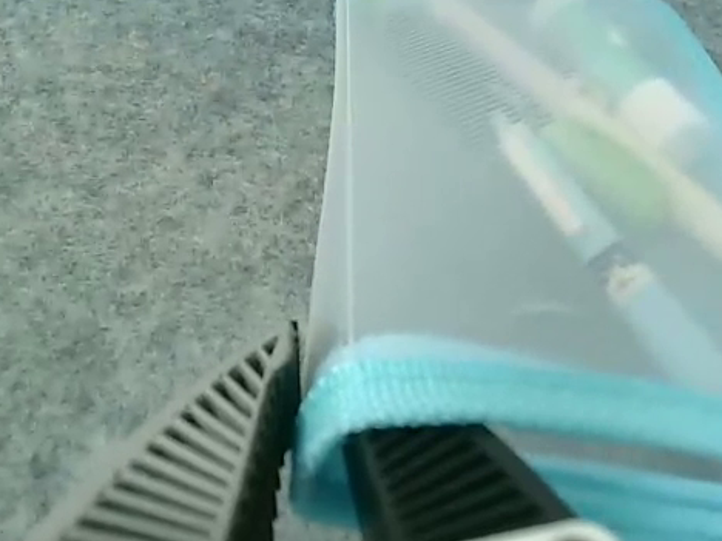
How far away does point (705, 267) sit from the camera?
0.611 ft

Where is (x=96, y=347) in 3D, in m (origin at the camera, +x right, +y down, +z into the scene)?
(-0.072, 0.021, 0.193)

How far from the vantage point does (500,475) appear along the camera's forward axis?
92 mm

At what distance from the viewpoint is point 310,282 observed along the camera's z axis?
0.662 ft

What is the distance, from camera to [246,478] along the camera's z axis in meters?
0.093

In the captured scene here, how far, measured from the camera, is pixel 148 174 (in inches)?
8.60

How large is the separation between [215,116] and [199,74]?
0.062ft

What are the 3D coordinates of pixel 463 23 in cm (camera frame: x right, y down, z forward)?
(3.4, -8.2, 22.7)

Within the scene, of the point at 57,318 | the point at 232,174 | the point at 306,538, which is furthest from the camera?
the point at 232,174

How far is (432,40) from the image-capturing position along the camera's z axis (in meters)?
0.222

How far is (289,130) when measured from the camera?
0.227 meters

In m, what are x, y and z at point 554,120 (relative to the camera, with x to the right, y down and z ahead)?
(0.059, -0.045, 0.209)

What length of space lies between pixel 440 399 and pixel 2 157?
18.0 cm

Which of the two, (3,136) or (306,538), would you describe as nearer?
(306,538)

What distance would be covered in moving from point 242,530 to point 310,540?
0.090 metres

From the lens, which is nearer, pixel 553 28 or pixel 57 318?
pixel 57 318

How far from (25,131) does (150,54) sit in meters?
0.048

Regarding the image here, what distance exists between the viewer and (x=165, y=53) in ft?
0.791

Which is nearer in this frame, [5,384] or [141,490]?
[141,490]

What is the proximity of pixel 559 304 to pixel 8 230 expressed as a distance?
159 mm

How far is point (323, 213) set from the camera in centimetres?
20.9

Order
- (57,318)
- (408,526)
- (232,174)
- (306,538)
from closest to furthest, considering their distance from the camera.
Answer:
(408,526) → (306,538) → (57,318) → (232,174)

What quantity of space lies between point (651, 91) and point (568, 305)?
0.083 m
